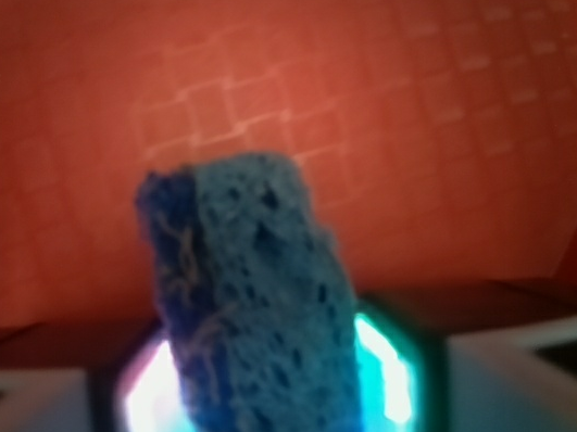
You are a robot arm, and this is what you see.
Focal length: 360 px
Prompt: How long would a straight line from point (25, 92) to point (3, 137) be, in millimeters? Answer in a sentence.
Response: The distance is about 11 mm.

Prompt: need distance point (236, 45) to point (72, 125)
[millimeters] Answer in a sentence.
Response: I get 40 mm.

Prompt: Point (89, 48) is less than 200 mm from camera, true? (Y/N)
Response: Y.

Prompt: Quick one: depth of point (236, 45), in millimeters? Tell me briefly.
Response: Depth: 78 mm.

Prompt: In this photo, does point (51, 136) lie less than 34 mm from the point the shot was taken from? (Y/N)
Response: N.

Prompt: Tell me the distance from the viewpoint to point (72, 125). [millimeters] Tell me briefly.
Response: Estimated at 74 mm.

